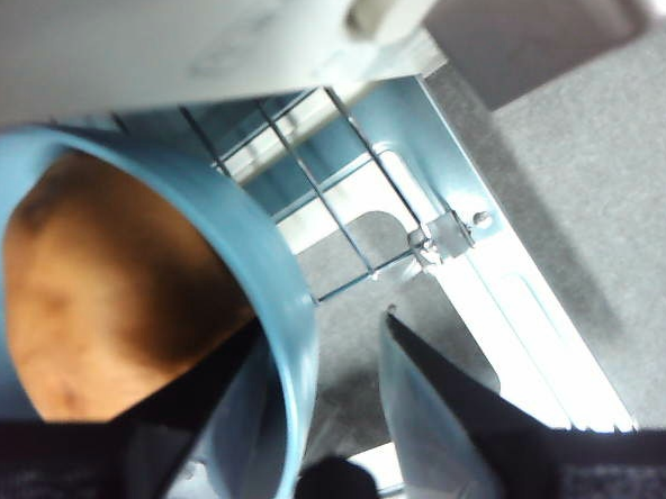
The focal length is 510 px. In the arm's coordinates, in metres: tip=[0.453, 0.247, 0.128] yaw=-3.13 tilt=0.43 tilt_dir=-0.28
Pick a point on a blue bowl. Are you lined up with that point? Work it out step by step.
Blue bowl: at (266, 286)
Going straight down, the gripper lands at: (329, 325)
Offset right in the picture: about -0.003 m
Offset up in the picture: about 0.020 m
Picture right, in the arm's axes = (cos(yaw), sin(yaw)) = (cos(-3.13), sin(-3.13)) = (-1.000, -0.012)
Picture up, in the arm's axes = (-sin(yaw), cos(yaw)) = (0.012, -1.000)
Move = offset right * picture right + offset up * picture up = -0.003 * (-1.000, -0.012) + 0.020 * (0.012, -1.000) = (0.003, -0.020) m
New position = tip + move = (0.453, 0.247) + (0.003, -0.020) = (0.456, 0.227) m
Distance to move = sqrt(0.003^2 + (-0.020)^2) = 0.02022 m
Lined up (within 0.02 m)? 0.02022 >= 0.02, so no
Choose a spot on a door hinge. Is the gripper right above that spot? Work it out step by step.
Door hinge: at (444, 235)
Going straight down, the gripper lands at: (329, 325)
Offset right in the picture: about 0.017 m
Offset up in the picture: about 0.011 m
Picture right, in the arm's axes = (cos(yaw), sin(yaw)) = (cos(-3.13), sin(-3.13)) = (-1.000, -0.012)
Picture up, in the arm's axes = (-sin(yaw), cos(yaw)) = (0.012, -1.000)
Move = offset right * picture right + offset up * picture up = 0.017 * (-1.000, -0.012) + 0.011 * (0.012, -1.000) = (-0.017, -0.011) m
New position = tip + move = (0.453, 0.247) + (-0.017, -0.011) = (0.436, 0.236) m
Distance to move = sqrt((-0.017)^2 + (-0.011)^2) = 0.02025 m
Lined up (within 0.02 m)? 0.02025 >= 0.02, so no
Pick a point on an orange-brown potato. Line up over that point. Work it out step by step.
Orange-brown potato: at (108, 286)
Going straight down, the gripper lands at: (329, 325)
Offset right in the picture: about -0.040 m
Offset up in the picture: about 0.016 m
Picture right, in the arm's axes = (cos(yaw), sin(yaw)) = (cos(-3.13), sin(-3.13)) = (-1.000, -0.012)
Picture up, in the arm's axes = (-sin(yaw), cos(yaw)) = (0.012, -1.000)
Move = offset right * picture right + offset up * picture up = -0.040 * (-1.000, -0.012) + 0.016 * (0.012, -1.000) = (0.040, -0.016) m
New position = tip + move = (0.453, 0.247) + (0.040, -0.016) = (0.493, 0.231) m
Distance to move = sqrt(0.040^2 + (-0.016)^2) = 0.043 m
Lined up before the move (within 0.02 m)? 0.043 >= 0.02, so no
